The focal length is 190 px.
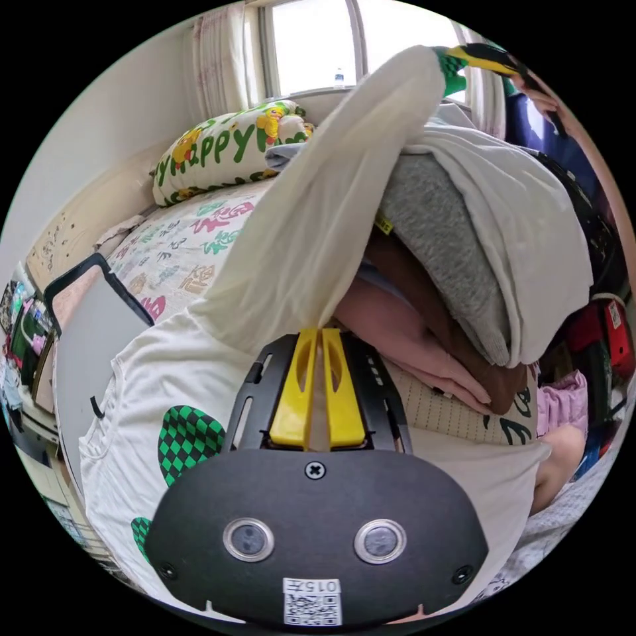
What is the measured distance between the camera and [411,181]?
101 mm

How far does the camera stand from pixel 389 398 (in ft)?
0.24

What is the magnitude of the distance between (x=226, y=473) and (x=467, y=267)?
18.1cm

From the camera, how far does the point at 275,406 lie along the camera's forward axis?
0.07m

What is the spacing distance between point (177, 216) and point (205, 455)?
35.24 inches

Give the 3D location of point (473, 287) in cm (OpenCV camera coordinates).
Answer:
(11.9, -3.0, 11.5)

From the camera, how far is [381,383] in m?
0.08

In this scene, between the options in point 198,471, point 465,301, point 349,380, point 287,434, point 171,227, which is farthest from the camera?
point 171,227

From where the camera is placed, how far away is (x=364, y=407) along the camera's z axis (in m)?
0.07

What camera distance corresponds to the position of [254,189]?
1.986 ft

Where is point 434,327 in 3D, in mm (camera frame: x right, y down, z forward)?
(99, 1, 146)

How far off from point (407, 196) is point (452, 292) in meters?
0.08

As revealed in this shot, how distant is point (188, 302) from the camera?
267 mm

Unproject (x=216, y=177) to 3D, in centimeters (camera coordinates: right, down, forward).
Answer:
(-53.2, -75.0, 67.7)

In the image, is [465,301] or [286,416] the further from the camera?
[465,301]

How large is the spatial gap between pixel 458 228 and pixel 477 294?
0.176ft

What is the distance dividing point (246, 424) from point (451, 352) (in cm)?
16.9

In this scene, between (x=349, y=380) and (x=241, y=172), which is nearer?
(x=349, y=380)

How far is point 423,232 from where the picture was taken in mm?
112

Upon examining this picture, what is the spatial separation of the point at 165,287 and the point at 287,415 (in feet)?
1.30

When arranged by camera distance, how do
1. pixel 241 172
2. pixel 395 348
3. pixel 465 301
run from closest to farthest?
pixel 465 301
pixel 395 348
pixel 241 172

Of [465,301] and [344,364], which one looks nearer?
[344,364]

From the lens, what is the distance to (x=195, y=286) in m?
0.28
